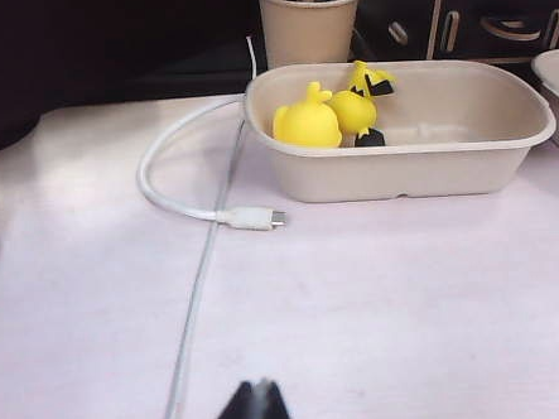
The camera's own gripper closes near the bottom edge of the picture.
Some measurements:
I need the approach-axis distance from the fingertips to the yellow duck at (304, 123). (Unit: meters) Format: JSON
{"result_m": 0.238}
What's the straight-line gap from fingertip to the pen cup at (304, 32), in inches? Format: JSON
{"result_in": 12.2}
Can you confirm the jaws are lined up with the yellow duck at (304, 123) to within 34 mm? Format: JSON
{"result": false}
